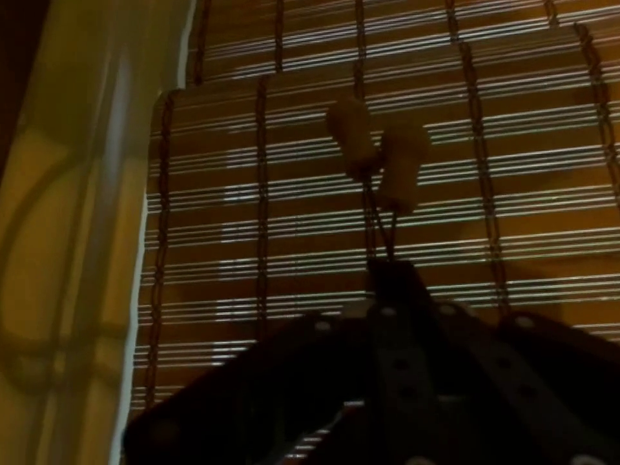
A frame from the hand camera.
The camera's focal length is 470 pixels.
estimated depth of the backlit blind seen at (549, 194): 0.211 m
farther of the small pale-brown knob seen at (403, 165) and the spot at pixel (195, 234): The spot at pixel (195, 234)
the spot at pixel (68, 81) depth from viewpoint: 0.243 m
the spot at pixel (258, 177) depth from viewpoint: 0.241 m
